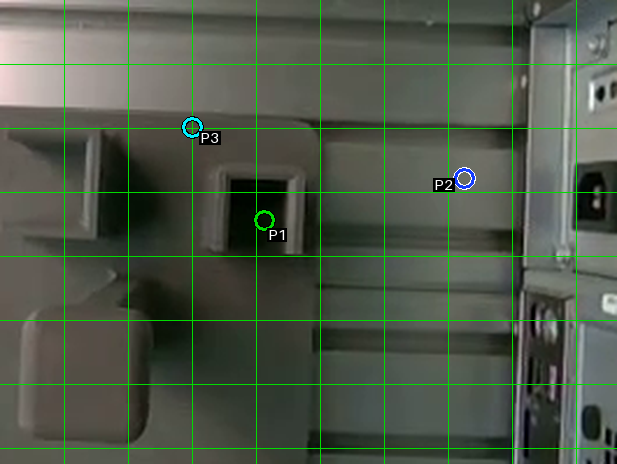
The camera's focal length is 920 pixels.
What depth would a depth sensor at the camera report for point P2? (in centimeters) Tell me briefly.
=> Approximately 36.5 centimeters.
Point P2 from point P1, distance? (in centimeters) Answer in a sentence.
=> The distance is about 8.2 centimeters.
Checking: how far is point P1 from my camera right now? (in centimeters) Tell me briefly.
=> 33.9 centimeters or so.
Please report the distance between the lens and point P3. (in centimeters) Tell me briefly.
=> Close to 34.7 centimeters.
